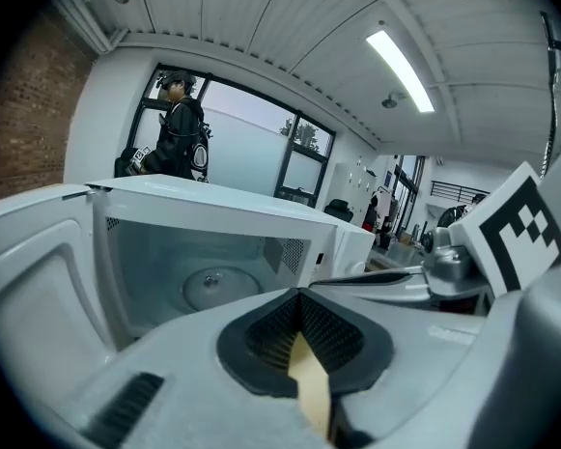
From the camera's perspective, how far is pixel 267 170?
8.048 feet

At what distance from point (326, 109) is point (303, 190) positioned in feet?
5.149

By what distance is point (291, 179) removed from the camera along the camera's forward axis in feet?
8.637

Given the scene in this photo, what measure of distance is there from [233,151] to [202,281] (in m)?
2.366

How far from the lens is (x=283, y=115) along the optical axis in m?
2.225

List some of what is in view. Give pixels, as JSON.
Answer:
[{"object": "glass turntable plate", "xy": [218, 285]}]

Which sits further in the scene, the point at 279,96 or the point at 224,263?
the point at 279,96

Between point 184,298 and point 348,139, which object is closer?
point 184,298

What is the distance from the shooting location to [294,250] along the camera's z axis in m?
0.275

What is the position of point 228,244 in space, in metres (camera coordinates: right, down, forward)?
(-0.161, 0.063, 0.439)

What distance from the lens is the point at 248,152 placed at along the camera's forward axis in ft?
7.406

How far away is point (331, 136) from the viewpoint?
2608 mm

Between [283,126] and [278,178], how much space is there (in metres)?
0.961

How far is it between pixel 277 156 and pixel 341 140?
1.347m

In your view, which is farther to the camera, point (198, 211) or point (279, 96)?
point (279, 96)

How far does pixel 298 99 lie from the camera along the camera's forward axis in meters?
1.985

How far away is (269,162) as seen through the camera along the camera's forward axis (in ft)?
7.944

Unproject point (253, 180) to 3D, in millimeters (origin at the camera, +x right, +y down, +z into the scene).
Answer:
(-470, -760, 2425)
